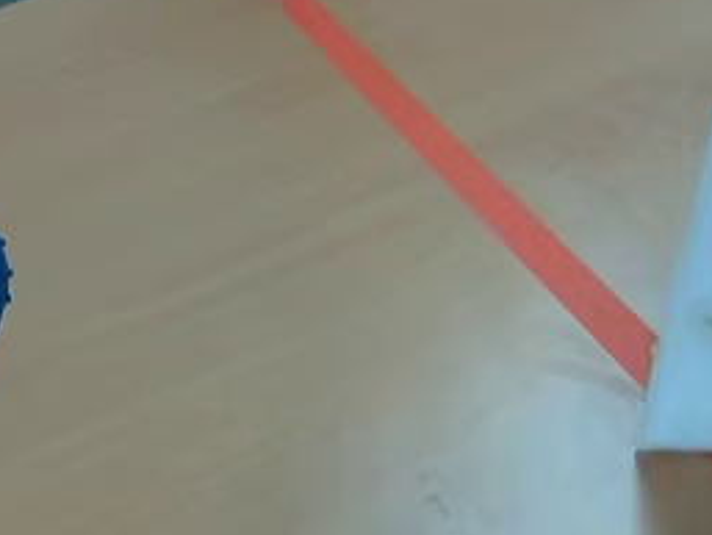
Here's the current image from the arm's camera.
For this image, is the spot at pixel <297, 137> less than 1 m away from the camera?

Yes

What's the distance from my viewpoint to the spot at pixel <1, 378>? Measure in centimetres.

43.4 cm, roughly.

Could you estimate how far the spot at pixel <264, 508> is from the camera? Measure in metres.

Looks like 0.383 m.

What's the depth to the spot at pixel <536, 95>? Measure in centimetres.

Estimated at 52.0 cm.

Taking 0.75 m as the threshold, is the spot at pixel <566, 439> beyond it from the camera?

No

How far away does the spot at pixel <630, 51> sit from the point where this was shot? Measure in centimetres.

The spot at pixel <630, 51> sits about 53.6 cm away.

